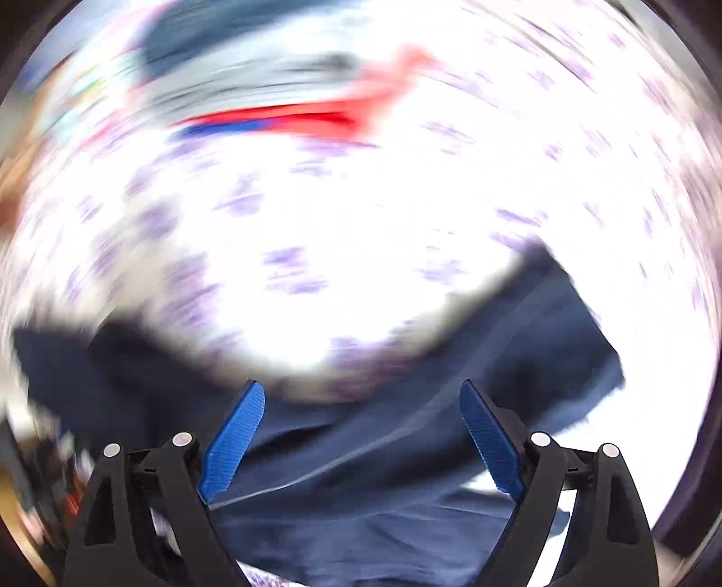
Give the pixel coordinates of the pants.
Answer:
[406,452]

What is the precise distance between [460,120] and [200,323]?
0.964 feet

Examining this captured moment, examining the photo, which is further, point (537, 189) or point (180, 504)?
point (537, 189)

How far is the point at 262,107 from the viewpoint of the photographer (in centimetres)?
17.5

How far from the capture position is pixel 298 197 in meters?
0.208

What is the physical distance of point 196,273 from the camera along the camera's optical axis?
0.209 meters

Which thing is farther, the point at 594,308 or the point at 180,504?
the point at 594,308

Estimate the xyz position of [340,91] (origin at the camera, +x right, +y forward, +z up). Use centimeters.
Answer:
(-1.6, 16.3, 16.2)

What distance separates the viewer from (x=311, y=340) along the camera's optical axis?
8.08 inches

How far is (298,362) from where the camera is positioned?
205mm

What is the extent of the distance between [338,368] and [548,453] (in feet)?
0.529

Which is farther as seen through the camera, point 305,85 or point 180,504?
point 305,85

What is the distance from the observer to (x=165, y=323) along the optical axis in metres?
0.205

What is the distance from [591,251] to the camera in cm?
19.4

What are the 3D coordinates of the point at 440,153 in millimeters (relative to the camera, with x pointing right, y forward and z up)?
(67, 203, 130)

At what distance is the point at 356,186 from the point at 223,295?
5.50 inches

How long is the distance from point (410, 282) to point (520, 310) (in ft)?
0.292

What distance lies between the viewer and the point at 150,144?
0.655 ft
